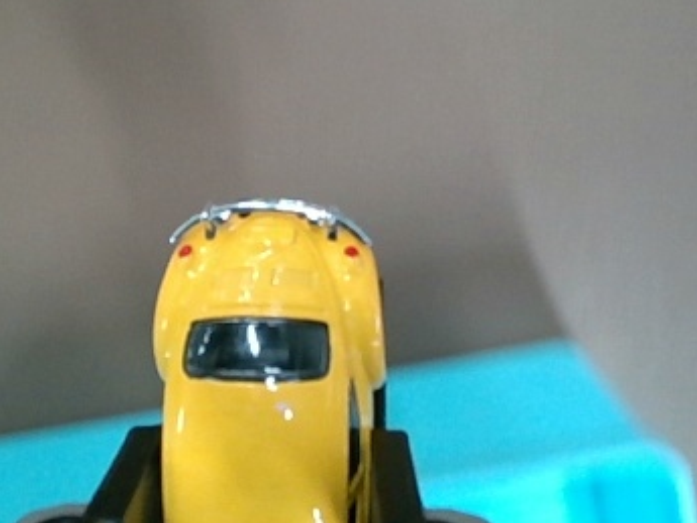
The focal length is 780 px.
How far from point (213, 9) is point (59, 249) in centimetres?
12.5

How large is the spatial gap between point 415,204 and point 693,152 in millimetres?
114

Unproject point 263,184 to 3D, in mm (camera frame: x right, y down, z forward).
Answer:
(-36, -33, 326)

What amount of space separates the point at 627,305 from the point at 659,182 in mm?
55

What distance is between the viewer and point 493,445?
0.249 meters

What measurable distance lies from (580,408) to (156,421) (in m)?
0.185

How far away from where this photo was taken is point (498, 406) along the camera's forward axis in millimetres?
285

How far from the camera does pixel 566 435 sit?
25.3 centimetres

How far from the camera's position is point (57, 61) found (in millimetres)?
312

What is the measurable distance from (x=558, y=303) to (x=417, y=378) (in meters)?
0.068

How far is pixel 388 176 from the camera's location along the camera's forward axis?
12.74 inches

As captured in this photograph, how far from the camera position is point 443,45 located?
30.6cm

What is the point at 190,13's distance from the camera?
30.4cm

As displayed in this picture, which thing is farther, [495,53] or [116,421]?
[116,421]

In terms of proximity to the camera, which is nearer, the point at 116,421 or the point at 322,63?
the point at 322,63

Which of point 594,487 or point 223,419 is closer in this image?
point 223,419

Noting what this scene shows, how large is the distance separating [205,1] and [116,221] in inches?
3.98

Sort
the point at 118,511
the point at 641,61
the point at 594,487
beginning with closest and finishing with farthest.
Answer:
the point at 118,511
the point at 641,61
the point at 594,487

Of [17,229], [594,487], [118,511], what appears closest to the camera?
[118,511]

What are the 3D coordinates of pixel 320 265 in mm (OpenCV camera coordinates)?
(-6, 1, 156)

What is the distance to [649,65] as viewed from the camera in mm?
306

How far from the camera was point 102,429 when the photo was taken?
35.9 cm

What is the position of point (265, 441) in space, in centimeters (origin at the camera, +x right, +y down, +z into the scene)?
(-1.5, 3.3, 14.6)
